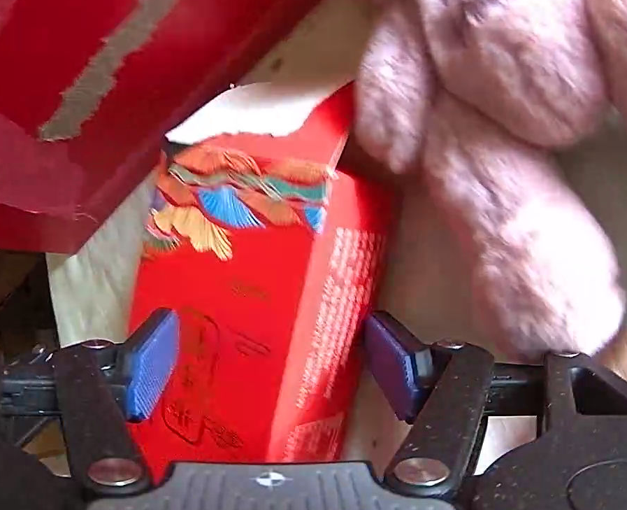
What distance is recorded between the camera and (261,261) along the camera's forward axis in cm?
15.6

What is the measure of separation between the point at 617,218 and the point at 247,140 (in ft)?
0.385

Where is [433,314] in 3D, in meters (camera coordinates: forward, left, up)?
(0.172, -0.040, -0.020)

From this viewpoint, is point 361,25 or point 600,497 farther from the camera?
point 361,25

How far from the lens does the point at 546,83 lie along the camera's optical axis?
107 mm

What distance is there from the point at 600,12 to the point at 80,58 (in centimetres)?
18.0

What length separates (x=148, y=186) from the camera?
26.8 cm

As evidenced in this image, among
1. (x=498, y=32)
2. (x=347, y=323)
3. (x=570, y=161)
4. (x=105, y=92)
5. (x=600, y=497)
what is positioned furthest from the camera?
(x=105, y=92)

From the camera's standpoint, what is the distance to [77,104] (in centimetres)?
20.1

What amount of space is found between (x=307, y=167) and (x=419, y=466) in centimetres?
10.1

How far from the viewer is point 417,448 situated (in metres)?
0.066

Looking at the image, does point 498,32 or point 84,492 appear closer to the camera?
point 84,492

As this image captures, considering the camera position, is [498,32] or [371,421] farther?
[371,421]

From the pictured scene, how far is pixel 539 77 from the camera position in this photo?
10.8 centimetres

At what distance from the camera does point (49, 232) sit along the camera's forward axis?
28.6 cm

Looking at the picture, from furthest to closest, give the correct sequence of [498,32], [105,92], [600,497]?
[105,92], [498,32], [600,497]

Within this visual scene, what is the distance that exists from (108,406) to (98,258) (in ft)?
0.817

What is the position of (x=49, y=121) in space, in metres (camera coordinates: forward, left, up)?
(0.201, 0.116, 0.057)

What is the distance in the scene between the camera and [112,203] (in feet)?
0.925

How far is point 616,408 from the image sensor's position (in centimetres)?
7.5

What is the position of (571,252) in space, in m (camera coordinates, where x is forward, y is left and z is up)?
(0.111, -0.060, -0.001)

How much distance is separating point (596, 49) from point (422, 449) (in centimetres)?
9.7

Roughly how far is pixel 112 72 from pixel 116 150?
0.057 m
